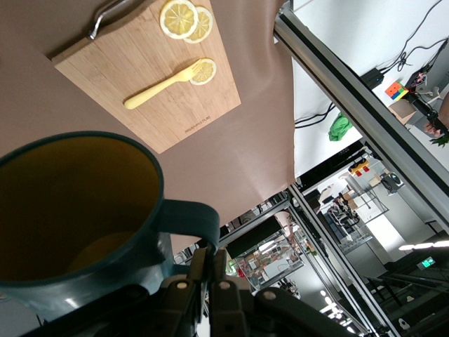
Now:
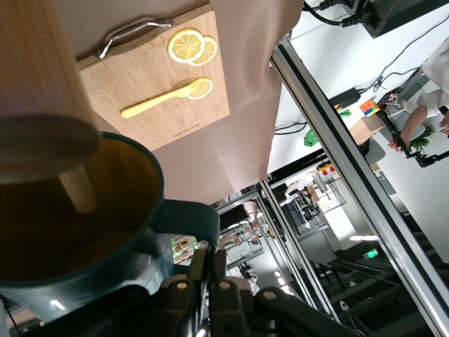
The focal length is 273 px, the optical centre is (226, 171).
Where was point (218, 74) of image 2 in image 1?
[219, 53]
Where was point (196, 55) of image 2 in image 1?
[190, 29]
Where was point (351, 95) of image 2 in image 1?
[373, 76]
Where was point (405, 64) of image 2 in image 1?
[430, 35]
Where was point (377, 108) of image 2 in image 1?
[406, 90]
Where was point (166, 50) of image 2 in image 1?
[158, 25]
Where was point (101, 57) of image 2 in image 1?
[92, 37]
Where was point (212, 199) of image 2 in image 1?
[239, 209]
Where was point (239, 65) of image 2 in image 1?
[241, 42]
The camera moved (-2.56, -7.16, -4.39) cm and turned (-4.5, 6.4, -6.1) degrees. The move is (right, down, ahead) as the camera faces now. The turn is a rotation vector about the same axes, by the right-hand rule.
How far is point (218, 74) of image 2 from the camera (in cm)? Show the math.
In image 1: (219, 53)
Lens distortion: small
Corrected for the turn = (219, 53) rotated by (4.5, -6.4, 6.1) degrees = (202, 24)
Parallax in y = 24 - 74 = -50 px
Pixels from centre = 24 - 171 = -147 px
Depth = (focal length · move down - pixels from centre · move ahead) / parallax = (273 · (-7.16) - (-147) · (-4.39)) / (-50) = (-1954.68 - 645.33) / (-50) = -2600.01 / (-50) = 52.0 cm
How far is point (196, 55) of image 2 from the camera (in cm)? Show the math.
In image 1: (190, 29)
Lens distortion: small
Corrected for the turn = (190, 29) rotated by (4.5, -6.4, 6.1) degrees = (174, -7)
Parallax in y = -7 - 55 = -62 px
Pixels from centre = -7 - 171 = -178 px
Depth = (focal length · move down - pixels from centre · move ahead) / parallax = (273 · (-7.16) - (-178) · (-4.39)) / (-62) = (-1954.68 - 781.42) / (-62) = -2736.1 / (-62) = 44.1 cm
